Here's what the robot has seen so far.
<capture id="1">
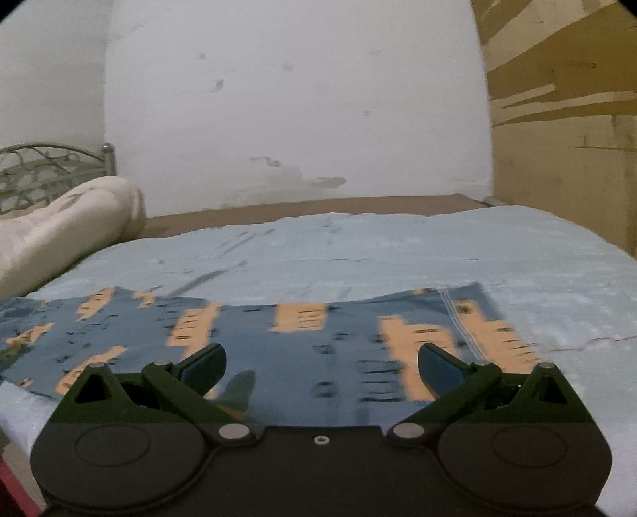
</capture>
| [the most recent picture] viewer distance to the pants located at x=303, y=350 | 19 cm |
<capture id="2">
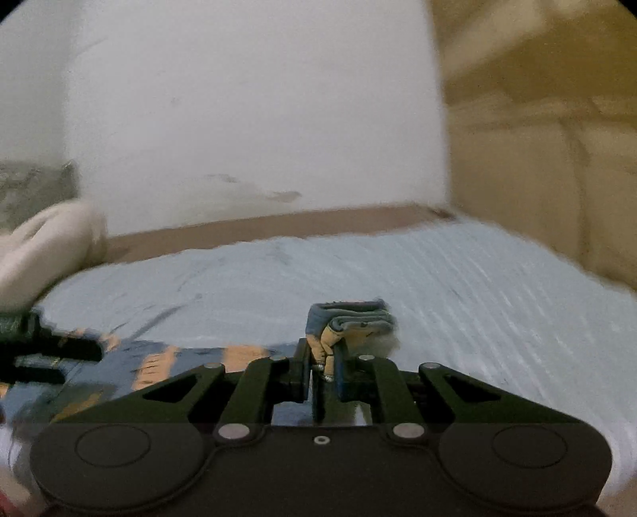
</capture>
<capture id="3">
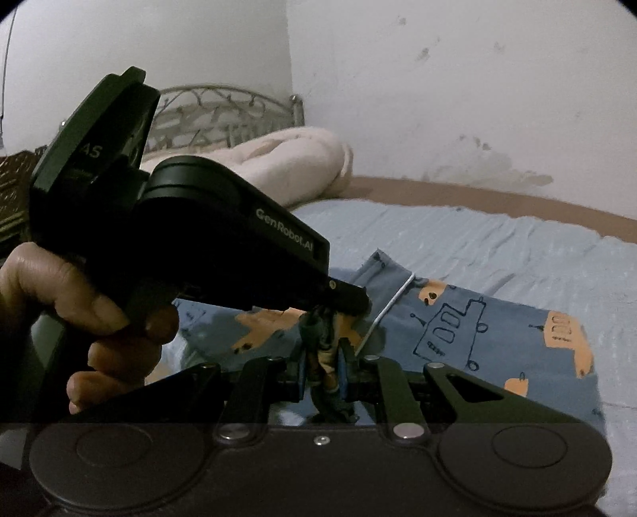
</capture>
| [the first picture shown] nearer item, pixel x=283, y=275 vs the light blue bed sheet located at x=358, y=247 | pixel x=283, y=275 |
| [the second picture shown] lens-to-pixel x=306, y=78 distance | 122 cm |
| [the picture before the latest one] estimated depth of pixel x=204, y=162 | 139 cm |
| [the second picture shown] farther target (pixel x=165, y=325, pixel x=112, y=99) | pixel x=112, y=99 |
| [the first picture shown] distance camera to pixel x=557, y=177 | 65 cm |
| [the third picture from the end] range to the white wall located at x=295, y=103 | 129 cm |
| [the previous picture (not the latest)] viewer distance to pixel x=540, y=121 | 54 cm |
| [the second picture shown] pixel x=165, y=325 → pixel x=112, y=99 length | 178 cm |
